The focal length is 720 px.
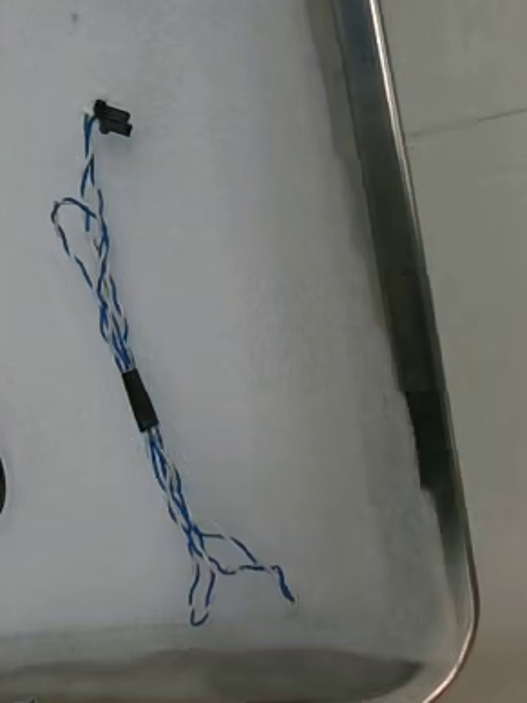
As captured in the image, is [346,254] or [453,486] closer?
[453,486]

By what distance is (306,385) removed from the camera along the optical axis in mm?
223

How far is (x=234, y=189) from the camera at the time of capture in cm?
22.2

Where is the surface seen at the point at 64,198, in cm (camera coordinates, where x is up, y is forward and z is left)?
(4.9, 22.9, 6.4)

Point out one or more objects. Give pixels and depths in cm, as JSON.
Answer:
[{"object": "metal tray", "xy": [379, 176], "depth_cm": 19.1}]

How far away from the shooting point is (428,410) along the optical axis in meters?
0.19

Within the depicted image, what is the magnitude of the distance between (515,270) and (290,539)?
10.5cm

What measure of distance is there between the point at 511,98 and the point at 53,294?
15.0cm

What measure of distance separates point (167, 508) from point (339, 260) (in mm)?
96

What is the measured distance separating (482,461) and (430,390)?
0.05m

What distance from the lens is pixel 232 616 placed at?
23.0cm

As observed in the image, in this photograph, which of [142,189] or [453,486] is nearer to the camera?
[453,486]

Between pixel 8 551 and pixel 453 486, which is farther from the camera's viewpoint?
pixel 8 551

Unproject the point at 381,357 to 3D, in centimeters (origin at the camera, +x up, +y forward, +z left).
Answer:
(-0.2, 22.0, -3.5)

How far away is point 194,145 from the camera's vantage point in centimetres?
22.2

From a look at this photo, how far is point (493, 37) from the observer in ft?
0.70

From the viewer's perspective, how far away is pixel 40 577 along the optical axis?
23.9 centimetres

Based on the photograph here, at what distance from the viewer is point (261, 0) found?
216mm
